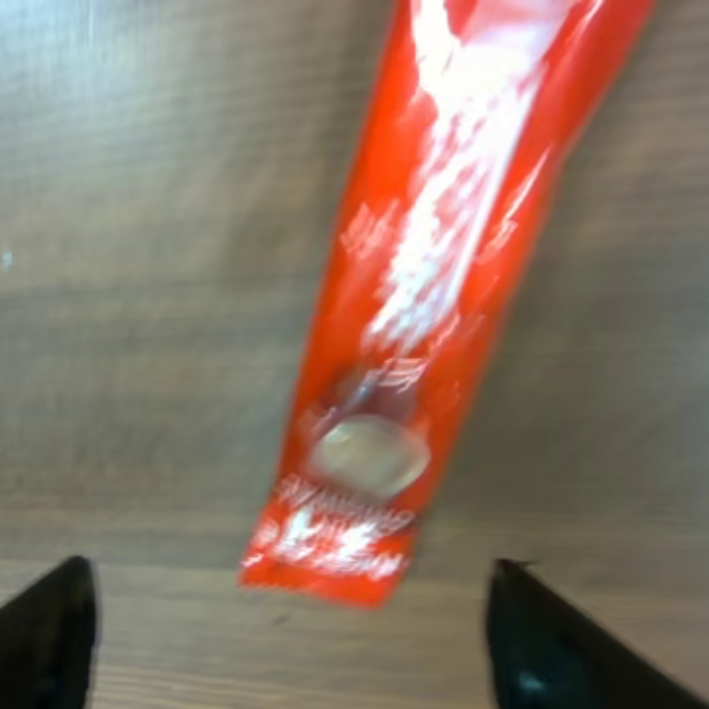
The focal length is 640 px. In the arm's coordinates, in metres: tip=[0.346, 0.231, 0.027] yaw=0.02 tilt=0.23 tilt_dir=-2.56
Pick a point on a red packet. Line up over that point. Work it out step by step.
Red packet: at (501, 67)
Spot straight below the gripper: (328, 433)
Error right in the image ≈ 0.021 m
Error up in the image ≈ 0.069 m
Image right, in the arm's axes = (cos(yaw), sin(yaw)) = (cos(0.02), sin(0.02)) = (1.000, 0.020)
Image up, in the arm's axes = (-sin(yaw), cos(yaw)) = (-0.020, 1.000)
Move = error right × image right + error up × image up = 0.021 × (1.000, 0.020) + 0.069 × (-0.020, 1.000) = (0.020, 0.069) m
Target = tip + move = (0.346, 0.231) + (0.020, 0.069) = (0.366, 0.300) m
Length of the move = √(0.020² + 0.069²) = 0.072 m
Lined up before moving (within 0.02 m)? 0.072 ≥ 0.02, so no
